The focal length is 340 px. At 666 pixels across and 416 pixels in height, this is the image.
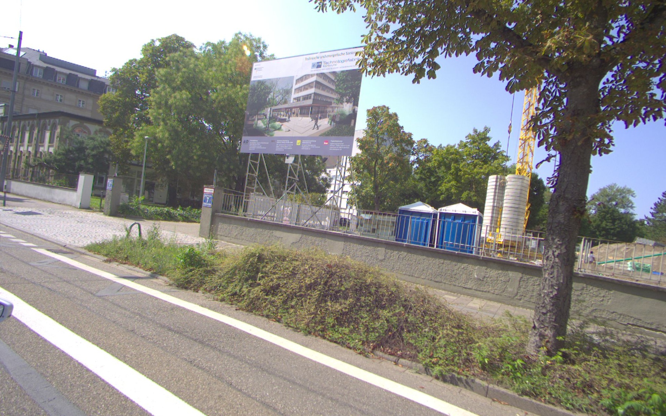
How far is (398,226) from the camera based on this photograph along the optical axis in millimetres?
10661

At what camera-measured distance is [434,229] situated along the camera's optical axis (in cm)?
1029

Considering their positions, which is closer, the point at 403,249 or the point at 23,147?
the point at 403,249

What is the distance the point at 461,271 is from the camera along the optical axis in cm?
851

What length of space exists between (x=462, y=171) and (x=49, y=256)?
31.7 meters

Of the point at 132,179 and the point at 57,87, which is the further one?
the point at 57,87

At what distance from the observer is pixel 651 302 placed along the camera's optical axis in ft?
21.9

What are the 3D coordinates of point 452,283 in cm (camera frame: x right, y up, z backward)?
(296, -161, -861)

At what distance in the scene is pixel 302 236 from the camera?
11044 millimetres

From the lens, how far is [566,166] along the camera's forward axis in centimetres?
421

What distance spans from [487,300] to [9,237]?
1200 cm

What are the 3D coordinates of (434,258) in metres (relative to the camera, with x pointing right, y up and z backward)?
(2.58, -1.03, -8.87)

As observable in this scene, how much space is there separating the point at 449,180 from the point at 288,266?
116 feet

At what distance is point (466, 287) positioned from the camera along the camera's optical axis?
8441mm

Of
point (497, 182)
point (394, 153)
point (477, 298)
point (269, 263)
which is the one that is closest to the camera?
point (269, 263)

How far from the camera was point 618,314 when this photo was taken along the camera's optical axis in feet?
22.8

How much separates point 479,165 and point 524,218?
6.70 metres

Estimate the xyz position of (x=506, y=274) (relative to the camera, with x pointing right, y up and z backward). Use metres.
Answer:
(4.03, -1.28, -7.99)

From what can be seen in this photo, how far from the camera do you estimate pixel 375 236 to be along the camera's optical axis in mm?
11207

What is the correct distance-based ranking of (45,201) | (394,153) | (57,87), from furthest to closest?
(57,87)
(394,153)
(45,201)

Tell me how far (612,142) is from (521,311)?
4408 millimetres

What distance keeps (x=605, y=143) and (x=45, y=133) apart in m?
48.1

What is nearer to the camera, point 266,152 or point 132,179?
point 266,152
